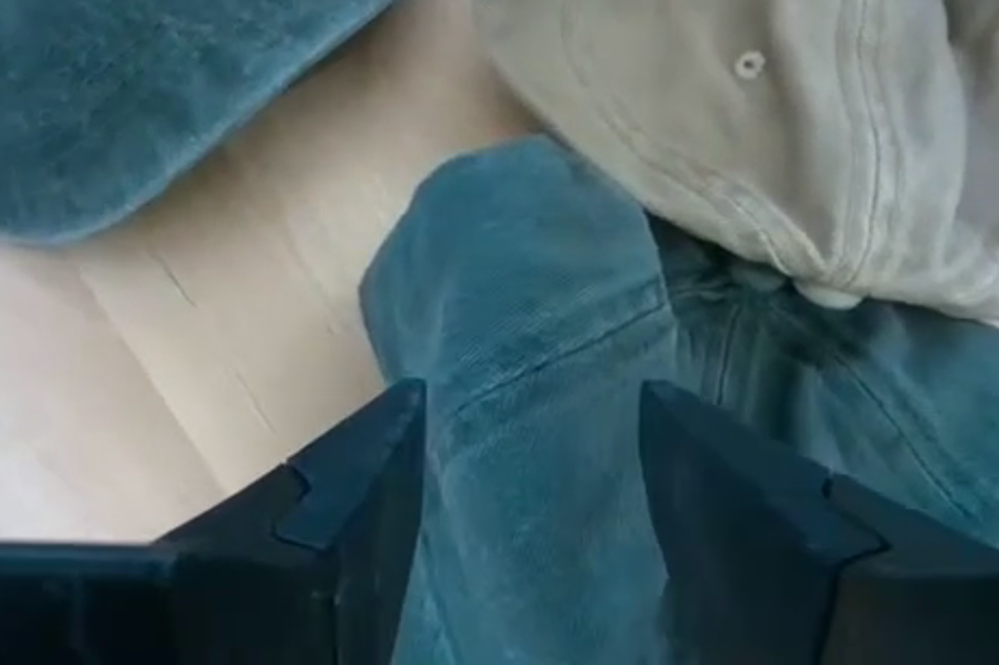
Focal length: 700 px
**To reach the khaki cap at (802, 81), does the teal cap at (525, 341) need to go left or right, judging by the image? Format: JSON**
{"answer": "right"}

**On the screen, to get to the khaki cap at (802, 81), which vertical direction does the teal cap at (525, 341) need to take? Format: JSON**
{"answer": "up"}

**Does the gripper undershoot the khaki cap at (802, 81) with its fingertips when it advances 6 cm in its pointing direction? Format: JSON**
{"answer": true}

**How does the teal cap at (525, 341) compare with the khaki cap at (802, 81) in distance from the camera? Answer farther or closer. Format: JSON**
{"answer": "closer"}

